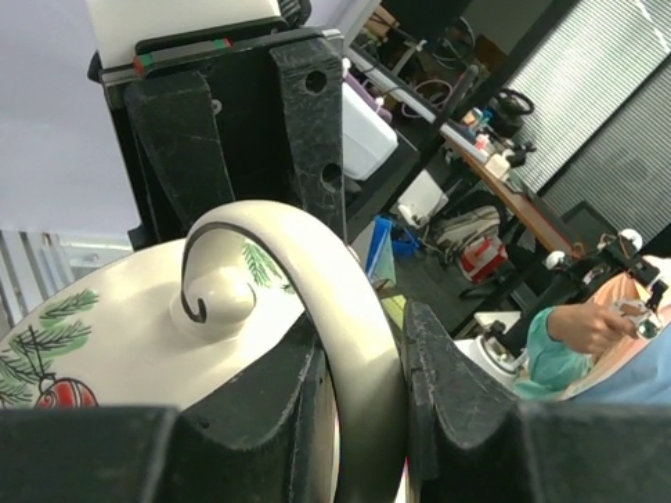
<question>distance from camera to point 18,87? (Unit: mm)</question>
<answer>666 millimetres</answer>
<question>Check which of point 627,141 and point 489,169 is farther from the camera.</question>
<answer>point 627,141</answer>
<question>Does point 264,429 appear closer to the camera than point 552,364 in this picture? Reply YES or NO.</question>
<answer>YES</answer>
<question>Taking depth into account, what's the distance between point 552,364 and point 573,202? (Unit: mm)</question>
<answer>3011 millimetres</answer>
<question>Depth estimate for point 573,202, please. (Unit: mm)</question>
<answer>3855 millimetres</answer>
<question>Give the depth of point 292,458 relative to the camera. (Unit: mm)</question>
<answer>77 millimetres</answer>
